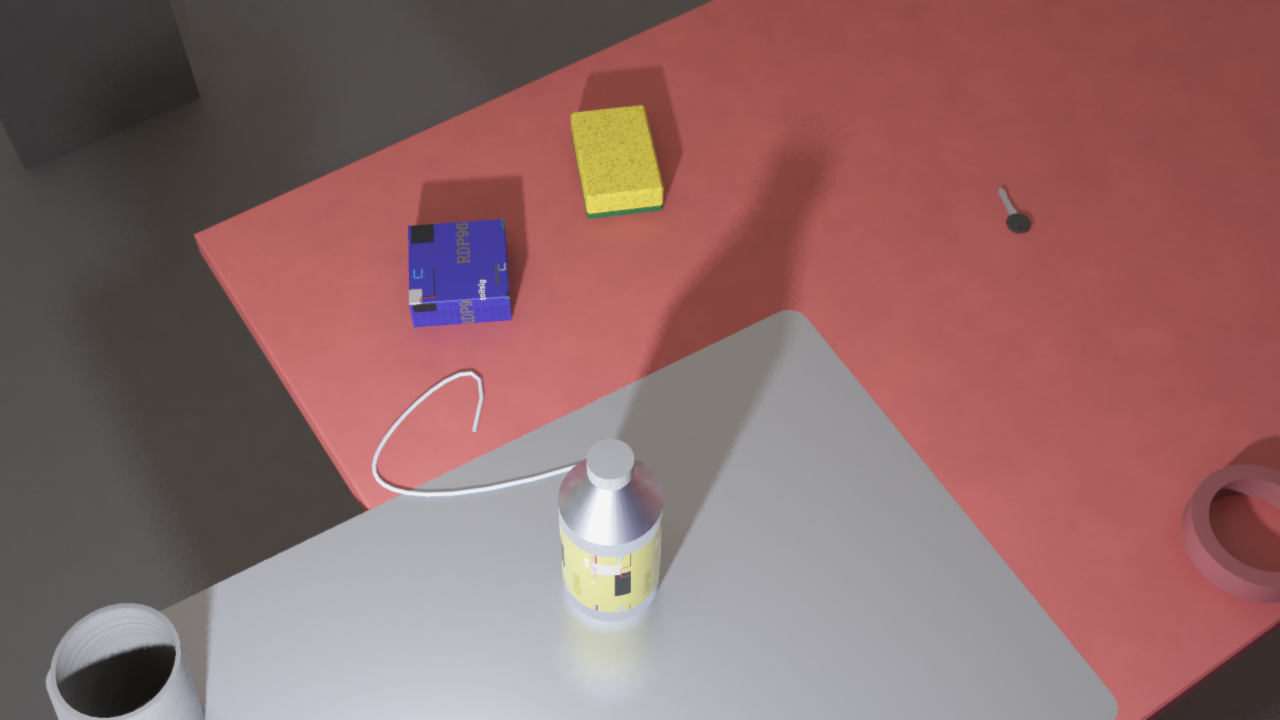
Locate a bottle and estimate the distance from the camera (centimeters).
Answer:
(610, 532), 94.0 centimeters

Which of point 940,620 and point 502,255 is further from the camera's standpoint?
point 502,255

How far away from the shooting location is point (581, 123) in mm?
1274

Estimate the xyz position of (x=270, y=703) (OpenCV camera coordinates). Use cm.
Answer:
(-25.1, 23.3, 100.0)

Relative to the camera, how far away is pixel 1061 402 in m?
1.148

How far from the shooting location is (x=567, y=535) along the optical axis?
96.4cm

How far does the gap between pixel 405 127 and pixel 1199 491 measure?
173.7 centimetres

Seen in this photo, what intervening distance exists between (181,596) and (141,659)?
3.643 feet

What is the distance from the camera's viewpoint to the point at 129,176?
2.458 meters

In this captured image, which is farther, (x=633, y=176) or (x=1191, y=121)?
(x=1191, y=121)

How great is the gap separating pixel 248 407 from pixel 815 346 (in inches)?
49.47

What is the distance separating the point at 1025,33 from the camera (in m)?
1.386

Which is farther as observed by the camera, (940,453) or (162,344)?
(162,344)

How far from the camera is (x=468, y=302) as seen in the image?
116.1 cm

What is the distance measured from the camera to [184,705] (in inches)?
36.42

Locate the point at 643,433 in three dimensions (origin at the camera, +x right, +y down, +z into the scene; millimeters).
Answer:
(3, 56, 1127)

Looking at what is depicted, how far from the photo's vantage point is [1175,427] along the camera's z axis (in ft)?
3.728

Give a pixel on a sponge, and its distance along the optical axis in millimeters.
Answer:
(616, 162), 1248 millimeters

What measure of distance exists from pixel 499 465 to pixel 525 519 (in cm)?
5.1
